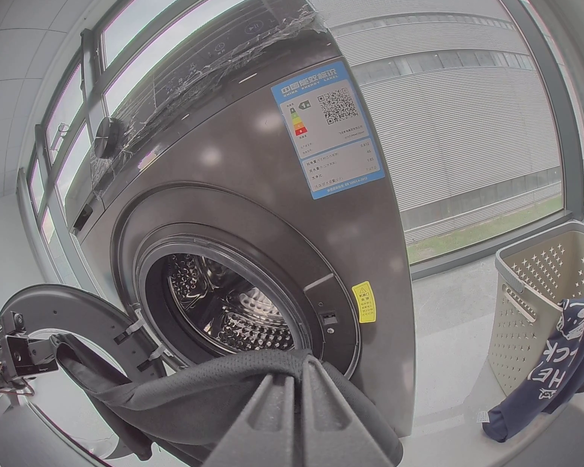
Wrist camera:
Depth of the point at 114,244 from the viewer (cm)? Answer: 27.0 centimetres.
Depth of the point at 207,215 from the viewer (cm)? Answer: 21.6 centimetres.
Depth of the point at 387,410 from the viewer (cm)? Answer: 25.2 centimetres.
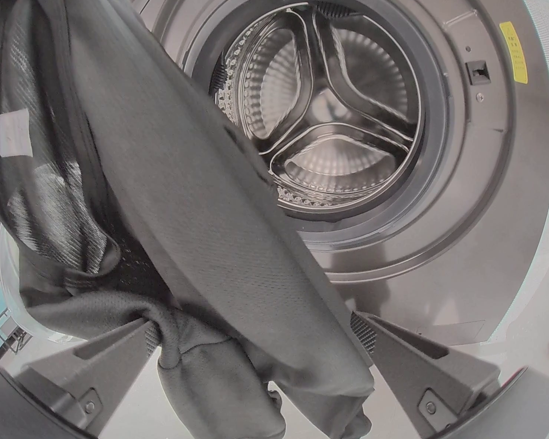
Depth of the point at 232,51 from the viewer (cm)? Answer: 21.4 centimetres.
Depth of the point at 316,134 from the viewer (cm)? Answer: 46.0 centimetres.
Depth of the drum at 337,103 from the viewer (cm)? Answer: 39.2 centimetres.
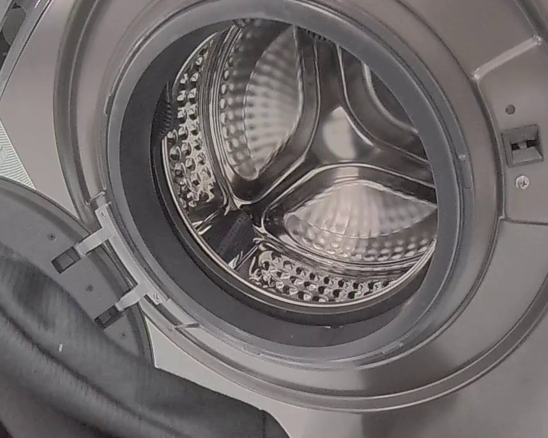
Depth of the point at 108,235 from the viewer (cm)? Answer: 36.0 centimetres.
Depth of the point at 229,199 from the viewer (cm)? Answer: 65.0 centimetres.
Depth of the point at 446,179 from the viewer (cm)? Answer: 18.5 centimetres.
